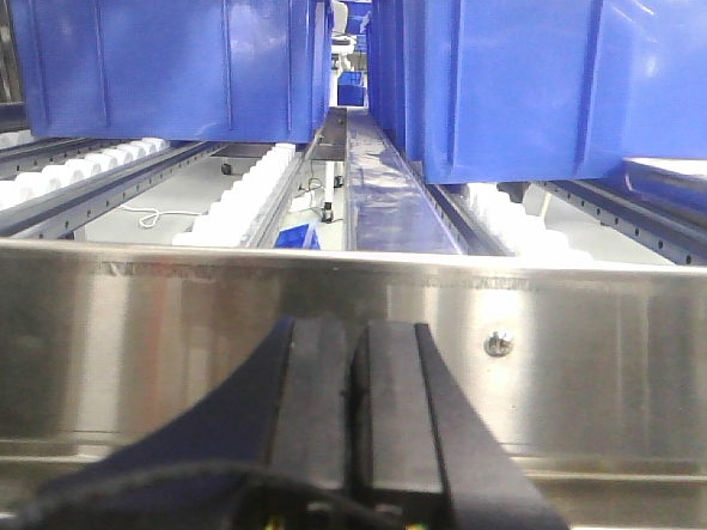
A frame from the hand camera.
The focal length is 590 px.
Distance of the surface at <226, 89> from camera < 0.96 metres? (Y/N)
Y
How far is the surface at <250, 260> from where the picture was taken (meters)? Number only.
0.186
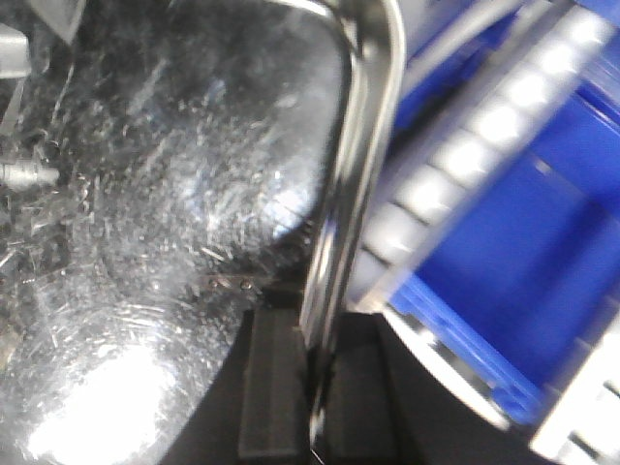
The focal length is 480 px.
Distance of the surface at <30, 260> from camera < 0.3 metres? (Y/N)
Y
How far is the surface at <130, 337> from where the picture was taken (meters)? Number only.
0.169
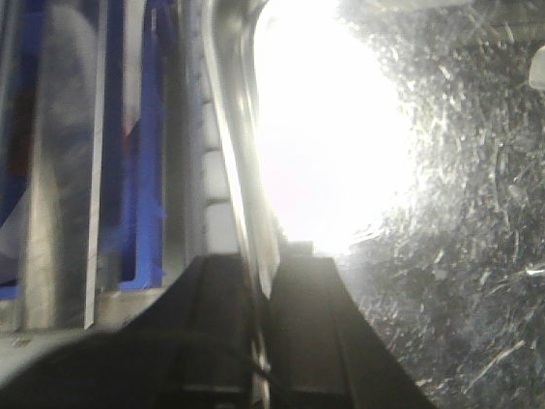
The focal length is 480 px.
Distance of the surface at <508, 184> from camera < 0.093 metres? (Y/N)
N
How far is the surface at <233, 285> from where the picture was taken (meters)? Number only.
0.101
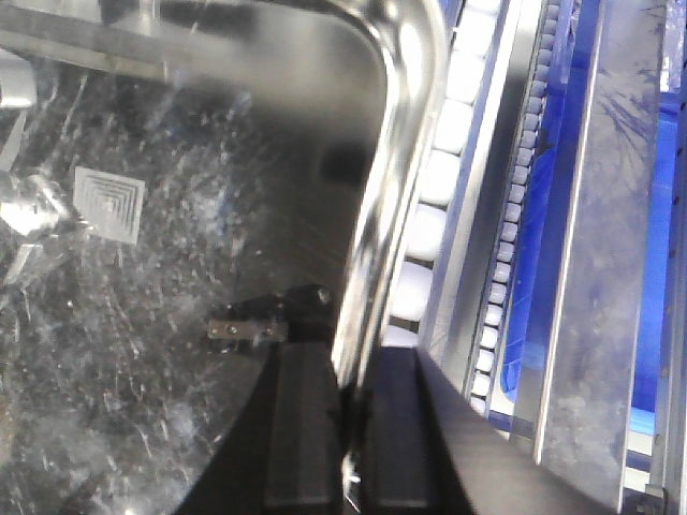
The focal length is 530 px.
Distance of the surface at <437, 28> from camera < 0.09 metres? (Y/N)
N
How far is the surface at <251, 140> from where the picture was taken (meters)? Number only.
0.164
